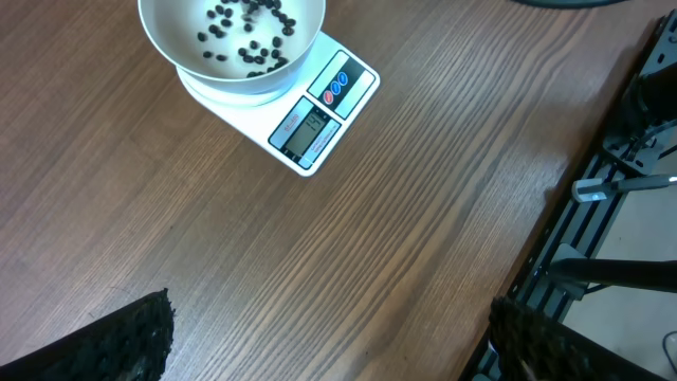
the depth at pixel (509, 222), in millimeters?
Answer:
408 mm.
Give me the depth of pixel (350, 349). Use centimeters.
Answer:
36.6 cm.
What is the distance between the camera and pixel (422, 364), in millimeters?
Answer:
371 mm.
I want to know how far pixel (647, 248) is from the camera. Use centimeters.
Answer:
42.0 cm.
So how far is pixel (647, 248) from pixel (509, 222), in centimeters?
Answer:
18.2 cm.
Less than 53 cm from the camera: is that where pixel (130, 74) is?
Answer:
Yes.
